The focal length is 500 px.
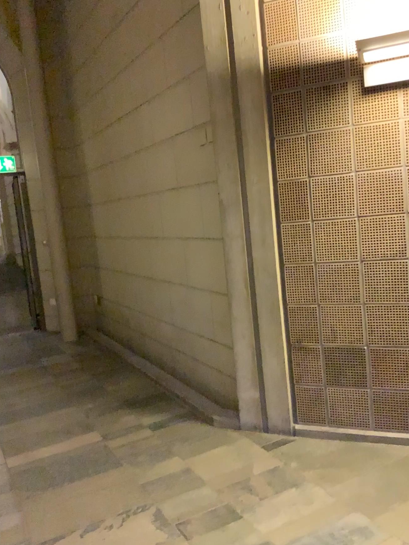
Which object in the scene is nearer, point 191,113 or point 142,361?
point 191,113

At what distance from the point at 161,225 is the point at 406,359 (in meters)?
2.35

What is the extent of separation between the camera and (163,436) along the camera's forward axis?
129 inches

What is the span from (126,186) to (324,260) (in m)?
2.65

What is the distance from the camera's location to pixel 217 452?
300 centimetres

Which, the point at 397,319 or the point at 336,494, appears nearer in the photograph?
the point at 336,494

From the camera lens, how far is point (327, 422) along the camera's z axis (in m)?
3.07

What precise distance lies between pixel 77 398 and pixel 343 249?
248cm

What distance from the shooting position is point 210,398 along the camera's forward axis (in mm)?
3933

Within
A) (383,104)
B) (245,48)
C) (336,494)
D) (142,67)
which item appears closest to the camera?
(336,494)

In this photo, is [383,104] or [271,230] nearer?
[383,104]

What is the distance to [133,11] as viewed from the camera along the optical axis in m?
4.29

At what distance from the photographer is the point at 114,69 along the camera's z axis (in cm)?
488

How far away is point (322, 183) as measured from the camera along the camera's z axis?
2862 millimetres

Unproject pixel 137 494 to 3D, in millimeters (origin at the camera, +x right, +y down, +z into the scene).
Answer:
(-347, 1155, 2634)

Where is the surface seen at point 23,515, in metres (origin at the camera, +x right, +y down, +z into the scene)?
(-0.91, 1.22, 2.54)

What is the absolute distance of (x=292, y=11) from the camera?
9.05 ft

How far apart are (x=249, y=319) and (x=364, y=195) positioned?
3.33 ft

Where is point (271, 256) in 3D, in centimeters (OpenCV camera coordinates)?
(40, -10, 302)

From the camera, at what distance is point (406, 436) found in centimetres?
289

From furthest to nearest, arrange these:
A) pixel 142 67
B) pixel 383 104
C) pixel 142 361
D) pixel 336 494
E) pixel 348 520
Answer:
1. pixel 142 361
2. pixel 142 67
3. pixel 383 104
4. pixel 336 494
5. pixel 348 520

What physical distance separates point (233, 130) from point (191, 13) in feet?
3.50

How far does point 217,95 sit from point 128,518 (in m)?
2.36
